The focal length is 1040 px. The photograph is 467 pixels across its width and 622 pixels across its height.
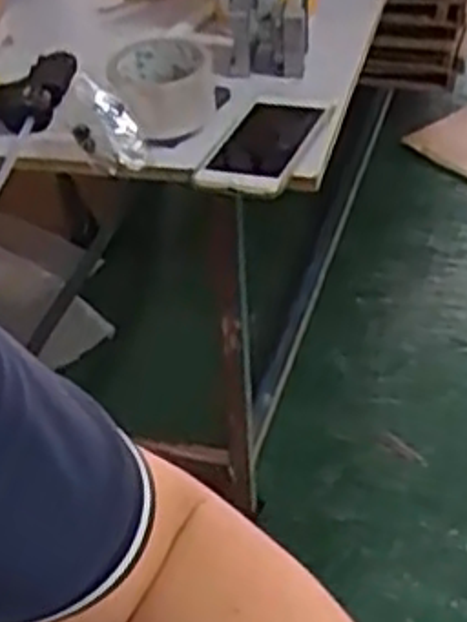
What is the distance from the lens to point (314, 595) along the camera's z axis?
0.360 meters

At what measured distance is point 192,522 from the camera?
363 mm

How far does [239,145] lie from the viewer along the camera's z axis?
1.120m

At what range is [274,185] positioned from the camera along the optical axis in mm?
849

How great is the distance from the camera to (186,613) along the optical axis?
1.112 feet

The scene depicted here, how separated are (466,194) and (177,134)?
1245 millimetres

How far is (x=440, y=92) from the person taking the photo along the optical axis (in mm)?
2040

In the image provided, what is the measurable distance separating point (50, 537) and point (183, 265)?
64.98 inches

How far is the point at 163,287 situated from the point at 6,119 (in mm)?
1067

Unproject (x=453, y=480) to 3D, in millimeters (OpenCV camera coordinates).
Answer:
(315, 243, 1486)

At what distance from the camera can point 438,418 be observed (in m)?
1.592

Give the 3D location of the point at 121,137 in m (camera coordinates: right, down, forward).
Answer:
(-0.095, -0.144, 0.892)

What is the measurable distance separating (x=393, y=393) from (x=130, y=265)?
0.664 metres

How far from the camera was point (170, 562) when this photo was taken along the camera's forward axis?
0.349 m

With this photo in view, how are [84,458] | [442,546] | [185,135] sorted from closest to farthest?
[84,458]
[185,135]
[442,546]

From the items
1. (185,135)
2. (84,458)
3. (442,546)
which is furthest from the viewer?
(442,546)

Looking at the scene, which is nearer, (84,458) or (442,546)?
(84,458)

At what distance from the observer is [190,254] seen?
1.930m

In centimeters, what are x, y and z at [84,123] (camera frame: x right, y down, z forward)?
(-12.2, -15.3, 87.0)

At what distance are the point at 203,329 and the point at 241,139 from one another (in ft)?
2.996

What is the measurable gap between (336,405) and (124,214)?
2.086 ft
